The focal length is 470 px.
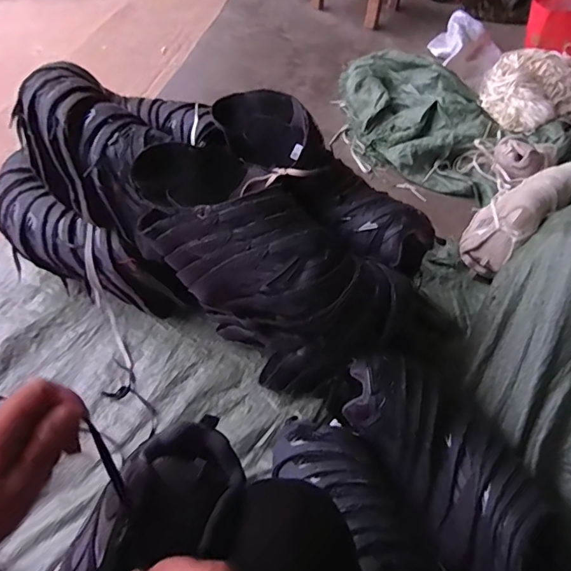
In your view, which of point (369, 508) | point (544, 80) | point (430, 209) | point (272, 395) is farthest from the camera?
point (544, 80)

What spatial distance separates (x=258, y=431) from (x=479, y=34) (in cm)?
171.5

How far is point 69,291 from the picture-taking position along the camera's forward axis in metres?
1.030

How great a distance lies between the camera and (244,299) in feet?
2.378

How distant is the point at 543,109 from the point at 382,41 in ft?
2.581

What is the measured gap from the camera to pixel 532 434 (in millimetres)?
827

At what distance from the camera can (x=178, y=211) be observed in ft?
2.337

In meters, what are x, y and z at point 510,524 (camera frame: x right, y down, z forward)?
(0.327, 0.345, 0.670)

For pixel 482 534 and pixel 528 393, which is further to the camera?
pixel 528 393

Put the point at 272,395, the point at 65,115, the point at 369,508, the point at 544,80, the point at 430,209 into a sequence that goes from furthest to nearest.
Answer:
the point at 544,80 > the point at 430,209 > the point at 272,395 > the point at 65,115 > the point at 369,508

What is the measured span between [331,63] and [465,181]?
2.569 ft

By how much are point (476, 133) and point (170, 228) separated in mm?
1165

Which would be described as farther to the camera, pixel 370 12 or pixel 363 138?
pixel 370 12

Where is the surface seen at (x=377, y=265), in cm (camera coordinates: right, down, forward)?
(15.4, -3.4, 76.7)

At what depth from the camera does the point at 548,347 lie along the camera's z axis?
32.51 inches

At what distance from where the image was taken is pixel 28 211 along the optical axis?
3.101ft

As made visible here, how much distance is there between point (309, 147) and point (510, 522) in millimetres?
662

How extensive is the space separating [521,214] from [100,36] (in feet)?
5.368

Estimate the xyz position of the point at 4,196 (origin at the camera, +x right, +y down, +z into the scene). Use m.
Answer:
(-0.536, -0.176, 0.975)

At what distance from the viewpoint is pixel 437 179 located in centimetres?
133.1

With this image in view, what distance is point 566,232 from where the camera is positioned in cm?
84.5

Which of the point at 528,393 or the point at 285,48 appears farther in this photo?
the point at 285,48

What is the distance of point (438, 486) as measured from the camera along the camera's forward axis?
728 millimetres
